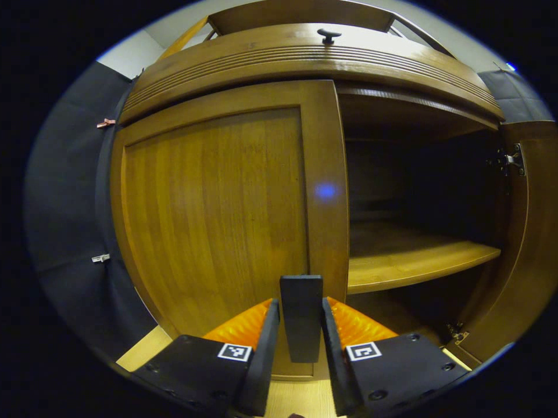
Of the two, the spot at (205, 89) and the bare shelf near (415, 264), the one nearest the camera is the spot at (205, 89).
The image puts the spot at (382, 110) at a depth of 17.6cm.
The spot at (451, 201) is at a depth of 25.6cm.
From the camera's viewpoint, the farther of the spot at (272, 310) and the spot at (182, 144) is the spot at (182, 144).
